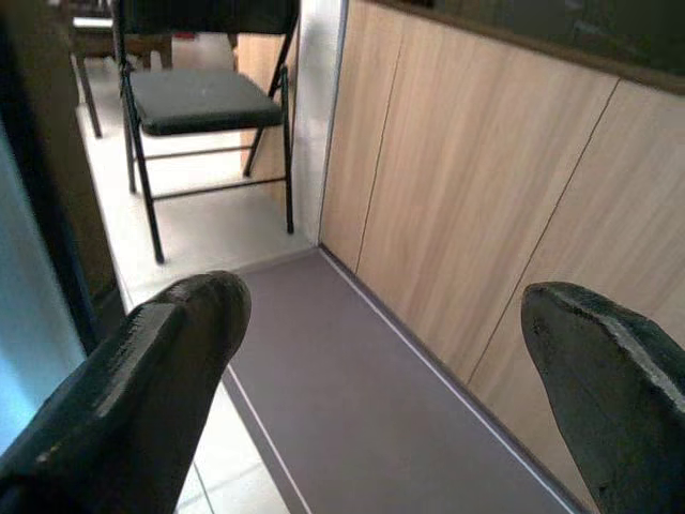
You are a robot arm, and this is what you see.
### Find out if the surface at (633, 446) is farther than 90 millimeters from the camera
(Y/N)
N

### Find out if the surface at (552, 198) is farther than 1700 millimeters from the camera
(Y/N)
N

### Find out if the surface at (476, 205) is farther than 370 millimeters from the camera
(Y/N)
Y

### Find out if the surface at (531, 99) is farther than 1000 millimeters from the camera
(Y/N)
N

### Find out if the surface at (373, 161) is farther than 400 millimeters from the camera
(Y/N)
Y

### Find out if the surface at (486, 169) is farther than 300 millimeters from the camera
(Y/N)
Y

